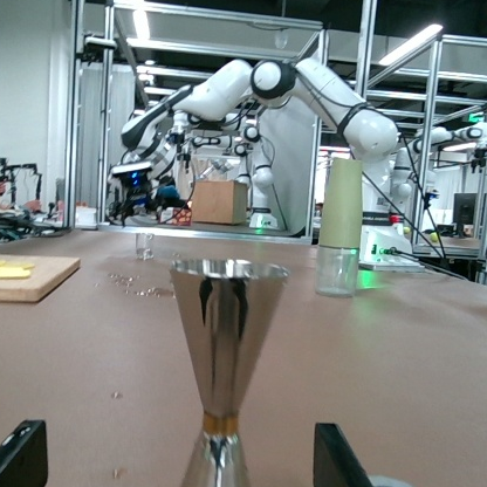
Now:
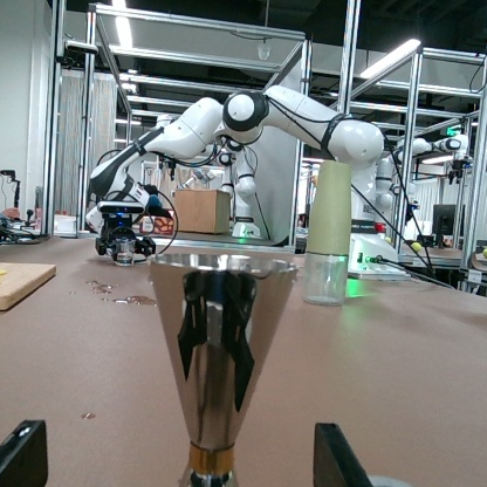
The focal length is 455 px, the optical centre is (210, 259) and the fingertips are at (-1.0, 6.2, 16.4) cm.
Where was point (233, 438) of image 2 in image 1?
[239, 409]
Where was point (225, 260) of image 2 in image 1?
[231, 265]
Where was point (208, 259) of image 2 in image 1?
[218, 264]
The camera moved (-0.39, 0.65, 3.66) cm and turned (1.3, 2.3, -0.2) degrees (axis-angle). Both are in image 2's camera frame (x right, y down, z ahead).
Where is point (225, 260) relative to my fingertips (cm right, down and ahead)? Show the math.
In image 1: (231, 265)
Lens distortion: small
Corrected for the turn = (231, 265) rotated by (-1.3, -2.3, 0.2) degrees = (213, 275)
Disparity in y = 275 − 260 = 15 px
Pixels from centre = 275 − 259 = 16 px
Depth = (focal length × move down − pixels from centre × move ahead) / disparity = (455 × 0.65 − 16 × 3.66) / 15 = (295.75 − 58.56) / 15 = 237.19 / 15 = 15.8 cm
Right of the camera = (x − centre x) × depth / focal length = (225 − 210) × 15.8 / 455 = 0.5 cm
Down from the camera = (y − centre y) × depth / focal length = (260 − 259) × 15.8 / 455 = 0.0 cm
Offset = (right, down, depth) − fingertips = (0.5, 0.0, 15.8) − (-1.0, 6.2, 16.4) = (1.5, -6.2, -0.6) cm
If I closed now, would that point be between the fingertips? no
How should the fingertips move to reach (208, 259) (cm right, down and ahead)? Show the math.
In image 1: (218, 264)
Lens distortion: small
Corrected for the turn = (218, 264) rotated by (-1.3, -2.3, 0.2) degrees = (200, 274)
Disparity in y = 274 − 259 = 15 px
Pixels from centre = 274 − 259 = 15 px
Depth = (focal length × move down − pixels from centre × move ahead) / disparity = (455 × 0.65 − 15 × 3.66) / 15 = (295.75 − 54.9) / 15 = 240.85 / 15 = 16.1 cm
Right of the camera = (x − centre x) × depth / focal length = (208 − 210) × 16.1 / 455 = -0.1 cm
Down from the camera = (y − centre y) × depth / focal length = (259 − 259) × 16.1 / 455 = 0.0 cm
Offset = (right, down, depth) − fingertips = (-0.1, 0.0, 16.1) − (-1.0, 6.2, 16.4) = (0.9, -6.2, -0.3) cm
If I closed now, would that point be between the fingertips? no
